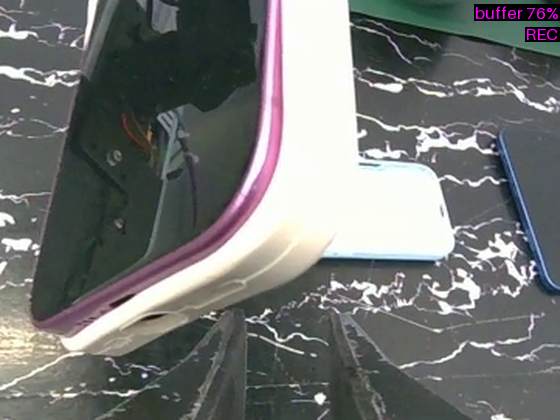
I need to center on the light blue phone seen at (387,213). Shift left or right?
Right.
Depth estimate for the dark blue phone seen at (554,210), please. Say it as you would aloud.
Forty-nine centimetres.
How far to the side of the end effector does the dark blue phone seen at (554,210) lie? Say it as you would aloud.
Right twenty-one centimetres.
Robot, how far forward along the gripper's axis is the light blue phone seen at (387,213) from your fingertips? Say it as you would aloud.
Twenty-two centimetres.
